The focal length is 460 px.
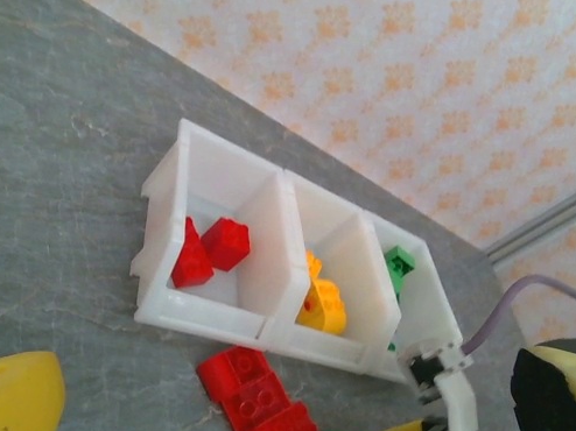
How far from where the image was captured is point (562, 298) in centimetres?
88.1

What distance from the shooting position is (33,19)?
48.2 cm

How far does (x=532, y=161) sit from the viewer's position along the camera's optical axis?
852 mm

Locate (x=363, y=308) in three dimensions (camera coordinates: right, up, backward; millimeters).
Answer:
(79, -97, -487)

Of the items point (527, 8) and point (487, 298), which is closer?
point (527, 8)

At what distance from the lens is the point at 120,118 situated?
0.482 m

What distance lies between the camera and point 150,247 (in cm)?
36.0

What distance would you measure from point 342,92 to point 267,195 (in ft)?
1.044

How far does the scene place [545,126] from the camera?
2.609 feet

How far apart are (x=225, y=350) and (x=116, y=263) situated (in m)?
0.115

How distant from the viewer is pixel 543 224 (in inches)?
37.26

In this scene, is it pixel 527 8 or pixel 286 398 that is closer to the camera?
pixel 286 398

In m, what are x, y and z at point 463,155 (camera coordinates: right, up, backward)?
(0.317, 0.109, -0.831)

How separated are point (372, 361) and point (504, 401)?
327mm

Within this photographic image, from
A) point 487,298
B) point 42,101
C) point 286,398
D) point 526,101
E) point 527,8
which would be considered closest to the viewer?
point 286,398

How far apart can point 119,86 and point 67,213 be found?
0.200 m

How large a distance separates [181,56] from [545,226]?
0.781 m

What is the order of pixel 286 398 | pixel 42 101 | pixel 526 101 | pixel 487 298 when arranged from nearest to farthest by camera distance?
pixel 286 398
pixel 42 101
pixel 526 101
pixel 487 298

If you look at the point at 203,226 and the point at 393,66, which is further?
the point at 393,66

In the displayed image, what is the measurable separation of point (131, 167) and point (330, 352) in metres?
0.264

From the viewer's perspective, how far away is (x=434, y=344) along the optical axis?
13.58 inches

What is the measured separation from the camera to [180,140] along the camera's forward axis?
39.8cm

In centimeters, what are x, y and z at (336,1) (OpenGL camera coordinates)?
(6.6, 29.2, -61.8)
